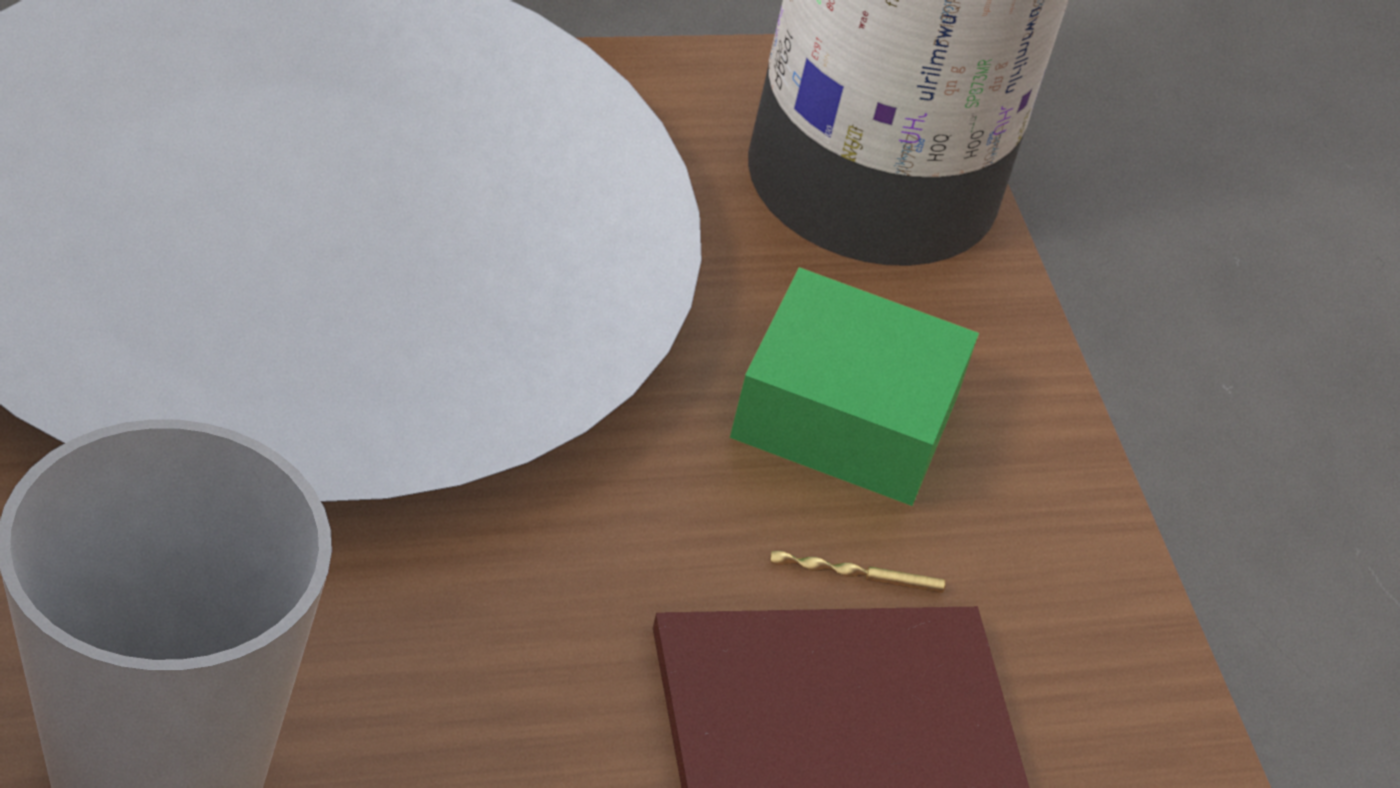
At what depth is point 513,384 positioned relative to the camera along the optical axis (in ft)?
2.685

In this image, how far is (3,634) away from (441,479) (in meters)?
0.128

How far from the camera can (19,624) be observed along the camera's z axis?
0.635 m

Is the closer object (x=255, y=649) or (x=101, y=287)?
(x=255, y=649)

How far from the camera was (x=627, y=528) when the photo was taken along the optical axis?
800 millimetres

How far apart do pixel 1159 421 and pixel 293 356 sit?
27.5cm

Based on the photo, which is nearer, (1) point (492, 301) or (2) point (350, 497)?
(2) point (350, 497)

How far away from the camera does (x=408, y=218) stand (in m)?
0.871

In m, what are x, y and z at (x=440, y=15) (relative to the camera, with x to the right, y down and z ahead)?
(-0.088, -0.129, 0.924)

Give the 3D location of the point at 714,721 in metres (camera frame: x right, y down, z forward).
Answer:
(0.004, 0.090, 0.747)

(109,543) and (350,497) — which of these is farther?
(350,497)

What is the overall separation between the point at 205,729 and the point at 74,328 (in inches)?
8.00

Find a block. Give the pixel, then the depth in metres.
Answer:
(853, 386), 0.817 metres

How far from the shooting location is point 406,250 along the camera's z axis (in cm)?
86.0

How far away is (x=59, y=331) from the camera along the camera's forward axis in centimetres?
80.5

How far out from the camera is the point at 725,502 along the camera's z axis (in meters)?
0.814

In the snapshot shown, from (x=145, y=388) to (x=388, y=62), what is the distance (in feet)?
0.563

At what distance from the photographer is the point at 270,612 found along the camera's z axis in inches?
27.26

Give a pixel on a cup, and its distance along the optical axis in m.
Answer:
(162, 586), 0.703 m
